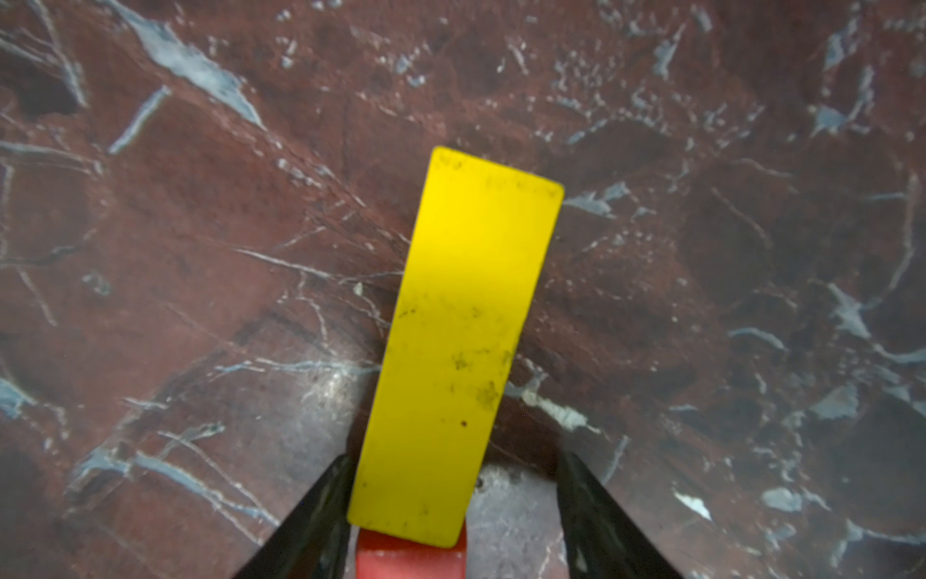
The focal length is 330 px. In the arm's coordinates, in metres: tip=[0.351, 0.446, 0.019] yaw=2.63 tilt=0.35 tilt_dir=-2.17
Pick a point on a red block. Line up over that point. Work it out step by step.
Red block: at (410, 558)
Spot straight below the gripper: (457, 470)
Error right in the image ≈ -0.013 m
Error up in the image ≈ -0.016 m
Image right, in the arm's axes = (cos(yaw), sin(yaw)) = (cos(2.63), sin(2.63)) = (-0.872, 0.490)
Image up, in the arm's axes = (-sin(yaw), cos(yaw)) = (-0.490, -0.872)
Move = error right × image right + error up × image up = -0.013 × (-0.872, 0.490) + (-0.016) × (-0.490, -0.872) = (0.019, 0.008) m
Target = tip + move = (0.351, 0.446) + (0.019, 0.008) = (0.370, 0.454) m
Length of the move = √(0.019² + 0.008²) = 0.021 m
Already lined up (within 0.02 m)? 0.021 ≥ 0.02, so no
